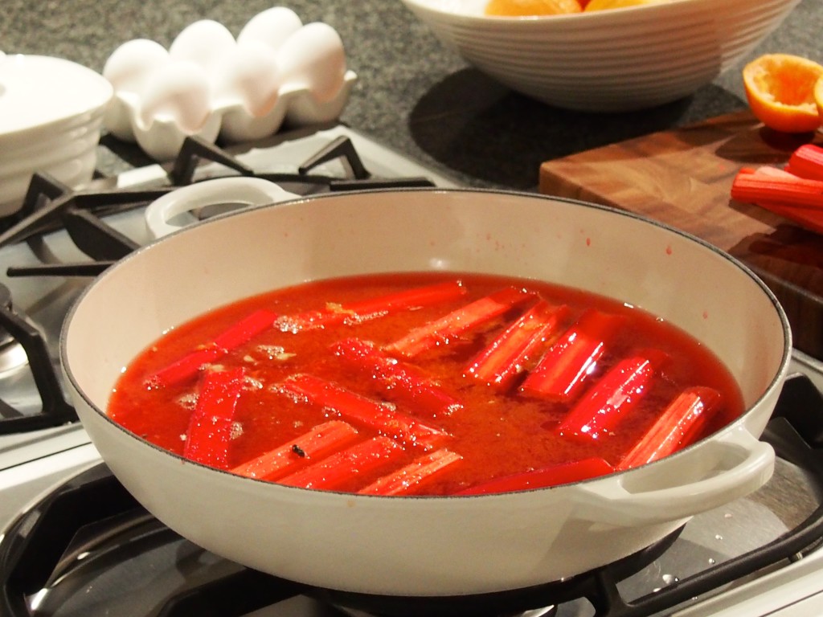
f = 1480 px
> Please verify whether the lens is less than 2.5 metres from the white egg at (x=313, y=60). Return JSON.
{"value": true}
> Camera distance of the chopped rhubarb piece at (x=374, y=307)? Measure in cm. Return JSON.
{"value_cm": 70}
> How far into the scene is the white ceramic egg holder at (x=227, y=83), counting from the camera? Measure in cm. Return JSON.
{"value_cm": 95}
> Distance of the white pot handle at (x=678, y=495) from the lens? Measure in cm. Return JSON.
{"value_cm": 48}
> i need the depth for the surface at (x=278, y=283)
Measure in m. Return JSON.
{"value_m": 0.72}
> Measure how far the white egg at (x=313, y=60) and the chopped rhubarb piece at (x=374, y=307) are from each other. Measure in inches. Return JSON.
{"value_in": 13}
